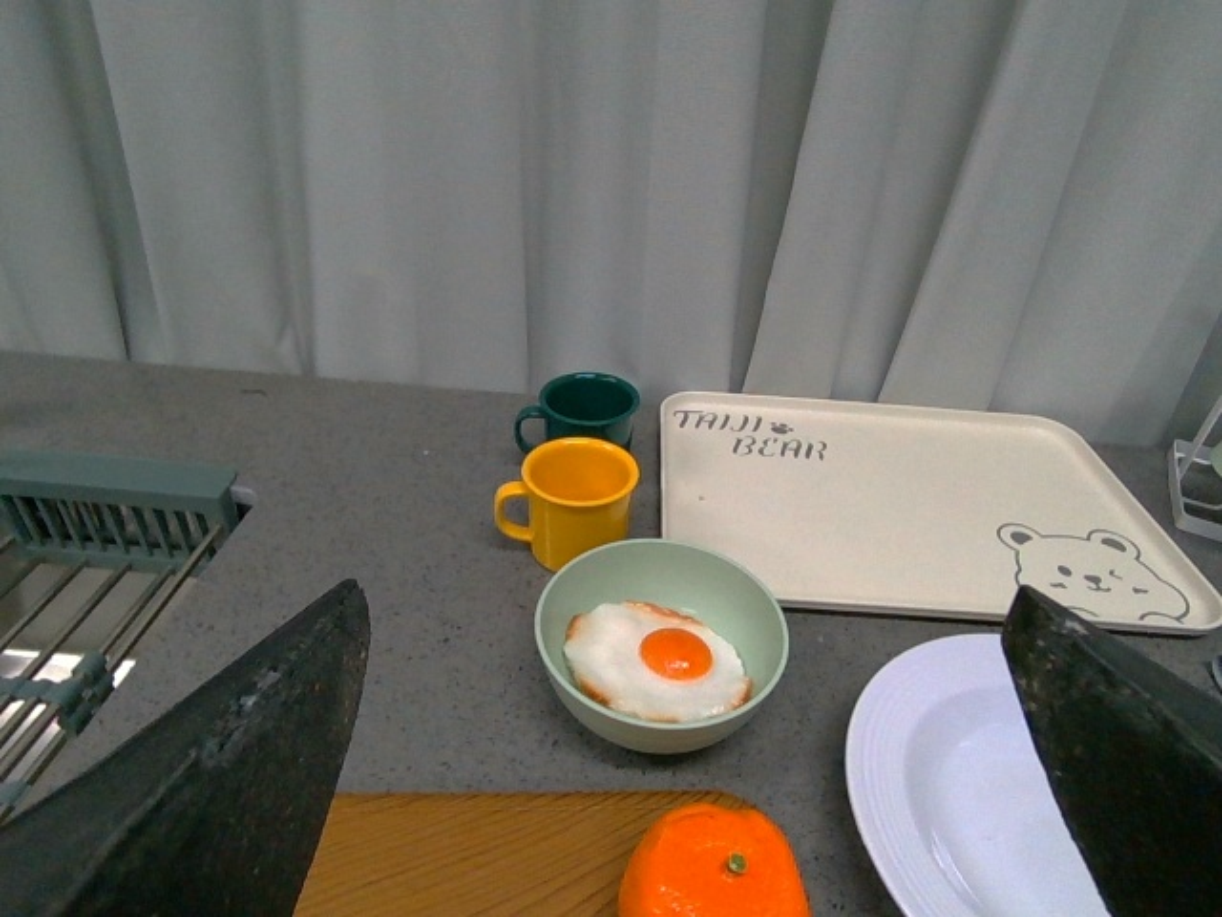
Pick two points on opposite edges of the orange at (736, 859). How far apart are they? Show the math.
Actual span ≈ 6.3 cm
Opposite edges: (631, 859), (795, 859)
Span in pixels = 795 - 631 = 164 px
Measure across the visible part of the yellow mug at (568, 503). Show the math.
Actual span ≈ 9.0 cm
Opposite edges: (531, 547), (618, 448)
Span in pixels = √((618 - 531)² + (547 - 448)²) = 132 px
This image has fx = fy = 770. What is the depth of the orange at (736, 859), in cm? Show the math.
Distance = focal length × actual span / span in pixels = 770 × 6.3 / 164 = 29.6 cm
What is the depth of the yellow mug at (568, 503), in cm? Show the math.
Distance = focal length × actual span / span in pixels = 770 × 9.0 / 132 = 52.5 cm
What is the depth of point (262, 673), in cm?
7.8
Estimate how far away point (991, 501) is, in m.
0.620
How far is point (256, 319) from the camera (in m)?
0.719
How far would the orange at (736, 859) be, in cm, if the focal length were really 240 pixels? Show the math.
Distance = focal length × actual span / span in pixels = 240 × 6.3 / 164 = 9.2 cm
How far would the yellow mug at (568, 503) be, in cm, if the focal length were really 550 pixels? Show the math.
Distance = focal length × actual span / span in pixels = 550 × 9.0 / 132 = 37.5 cm
